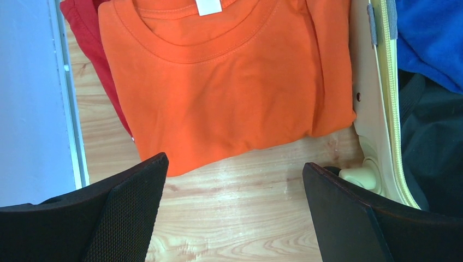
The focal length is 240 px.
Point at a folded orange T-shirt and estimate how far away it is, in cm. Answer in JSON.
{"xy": [229, 76], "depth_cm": 26.6}
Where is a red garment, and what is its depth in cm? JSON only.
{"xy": [82, 22], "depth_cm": 27.1}
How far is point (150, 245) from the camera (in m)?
0.312
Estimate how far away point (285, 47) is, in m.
0.253
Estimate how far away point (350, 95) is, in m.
0.236
